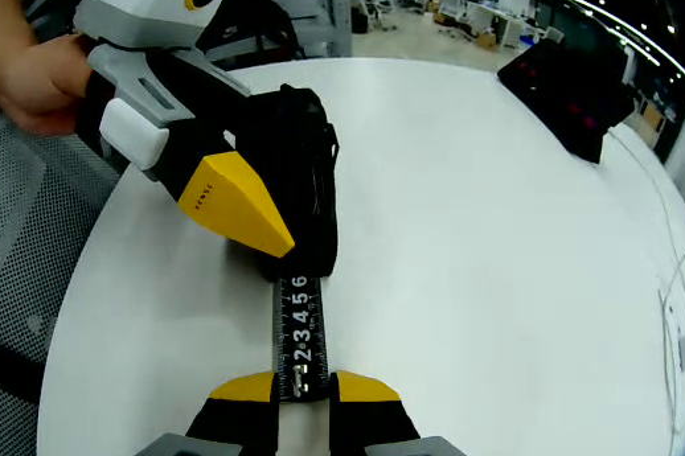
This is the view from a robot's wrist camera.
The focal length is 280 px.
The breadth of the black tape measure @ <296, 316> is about 2.2 cm.
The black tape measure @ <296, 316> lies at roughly 12.7 cm from the camera.
